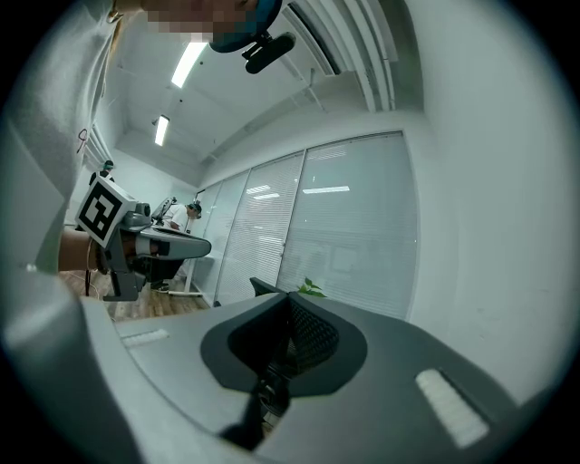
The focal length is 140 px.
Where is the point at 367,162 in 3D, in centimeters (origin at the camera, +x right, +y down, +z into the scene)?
(84.4, -71.3, 129.9)

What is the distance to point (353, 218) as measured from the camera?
4.062ft

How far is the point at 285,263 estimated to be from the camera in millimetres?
1517

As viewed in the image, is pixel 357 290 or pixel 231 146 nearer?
pixel 357 290

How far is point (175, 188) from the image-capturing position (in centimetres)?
401.5

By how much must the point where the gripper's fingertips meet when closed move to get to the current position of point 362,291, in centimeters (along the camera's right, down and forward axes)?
(62.7, 49.5, 91.9)

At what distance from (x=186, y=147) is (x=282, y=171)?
4.381 meters

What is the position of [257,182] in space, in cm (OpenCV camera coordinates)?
(-57.9, -79.5, 230.6)

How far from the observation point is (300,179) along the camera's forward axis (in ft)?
5.763

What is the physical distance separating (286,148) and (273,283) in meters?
2.095

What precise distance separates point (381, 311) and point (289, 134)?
2.839 meters

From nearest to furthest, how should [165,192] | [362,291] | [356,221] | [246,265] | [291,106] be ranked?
1. [362,291]
2. [356,221]
3. [246,265]
4. [291,106]
5. [165,192]

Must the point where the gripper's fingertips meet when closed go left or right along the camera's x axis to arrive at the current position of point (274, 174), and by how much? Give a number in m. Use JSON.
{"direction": "left", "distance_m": 0.259}

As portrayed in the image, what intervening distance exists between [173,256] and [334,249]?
4.173ft

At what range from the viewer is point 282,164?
2085 millimetres

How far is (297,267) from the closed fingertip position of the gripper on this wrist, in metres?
1.369

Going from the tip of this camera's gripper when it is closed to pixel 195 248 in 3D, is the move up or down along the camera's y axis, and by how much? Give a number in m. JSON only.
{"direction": "up", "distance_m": 0.024}

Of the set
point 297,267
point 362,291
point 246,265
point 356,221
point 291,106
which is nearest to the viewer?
point 362,291

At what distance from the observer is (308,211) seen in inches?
60.71

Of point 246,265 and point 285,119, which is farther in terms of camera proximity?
point 285,119

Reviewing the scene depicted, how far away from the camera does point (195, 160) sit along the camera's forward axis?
14.429 ft

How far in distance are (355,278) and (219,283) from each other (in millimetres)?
2156

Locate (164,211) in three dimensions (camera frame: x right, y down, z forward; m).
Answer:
(-2.137, -0.270, 1.815)

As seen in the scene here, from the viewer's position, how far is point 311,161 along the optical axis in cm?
174.6

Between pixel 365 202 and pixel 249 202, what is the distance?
1.780 metres

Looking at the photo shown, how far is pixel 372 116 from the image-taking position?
1.362 metres
